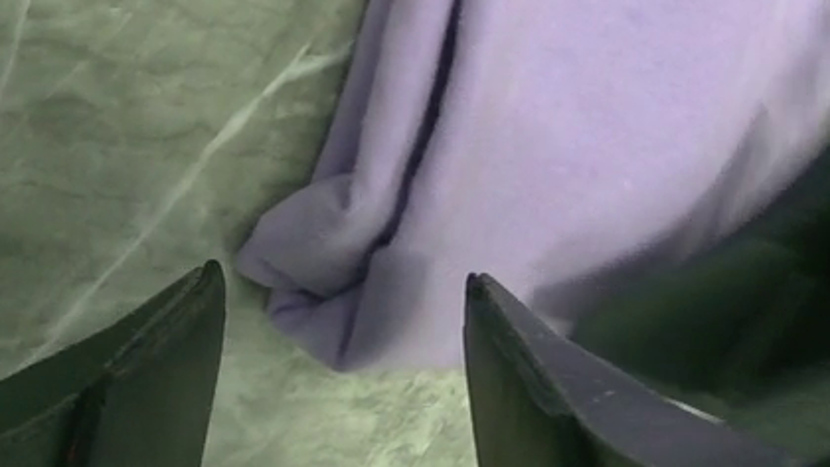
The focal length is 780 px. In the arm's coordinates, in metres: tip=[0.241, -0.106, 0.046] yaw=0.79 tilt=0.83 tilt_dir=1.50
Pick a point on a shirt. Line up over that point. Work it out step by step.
Shirt: at (338, 287)
Where the gripper would land: (268, 241)
Offset right in the picture ≈ 0.015 m
Offset up in the picture ≈ -0.014 m
Picture right, in the arm's axes = (cos(yaw), sin(yaw)) = (cos(0.79), sin(0.79)) = (0.704, 0.710)
Picture up, in the arm's axes = (-sin(yaw), cos(yaw)) = (-0.710, 0.704)
Move = offset right × picture right + offset up × picture up = 0.015 × (0.704, 0.710) + (-0.014) × (-0.710, 0.704) = (0.020, 0.001) m
Goal = tip + move = (0.241, -0.106) + (0.020, 0.001) = (0.261, -0.105) m
Length of the move = √(0.020² + 0.001²) = 0.02002 m
Lined up to begin with (within 0.02 m)? 0.02002 ≥ 0.02, so no
